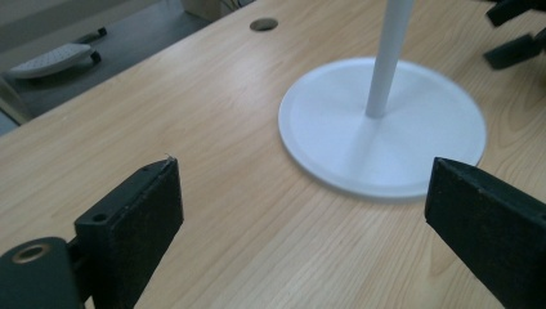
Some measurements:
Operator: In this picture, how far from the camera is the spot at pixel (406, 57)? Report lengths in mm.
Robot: about 371 millimeters
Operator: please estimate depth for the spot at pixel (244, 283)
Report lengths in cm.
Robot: about 21.7 centimeters
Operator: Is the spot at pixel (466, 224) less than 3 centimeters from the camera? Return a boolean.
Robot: false
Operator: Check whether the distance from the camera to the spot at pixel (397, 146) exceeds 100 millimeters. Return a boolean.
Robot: true
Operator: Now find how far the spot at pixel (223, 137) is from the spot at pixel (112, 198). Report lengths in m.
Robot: about 0.251 meters
